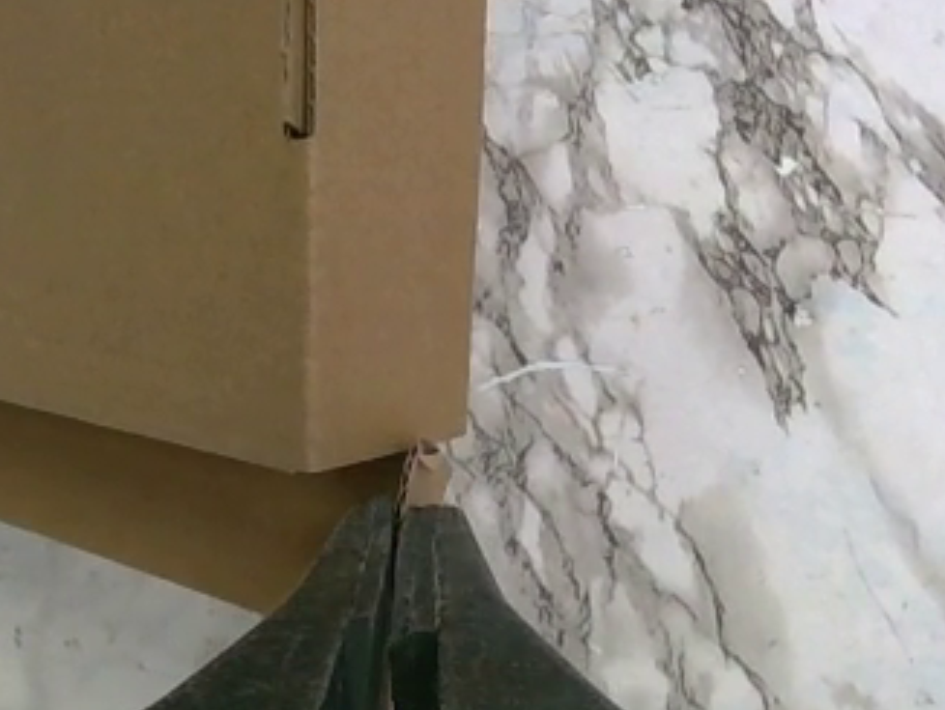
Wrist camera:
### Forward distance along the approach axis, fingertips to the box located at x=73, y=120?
5.3 centimetres along the approach axis.

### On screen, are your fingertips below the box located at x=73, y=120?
Yes.

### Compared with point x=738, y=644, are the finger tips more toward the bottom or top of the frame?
The finger tips are nearer the top of the frame than point x=738, y=644.

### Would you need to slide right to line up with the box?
No.

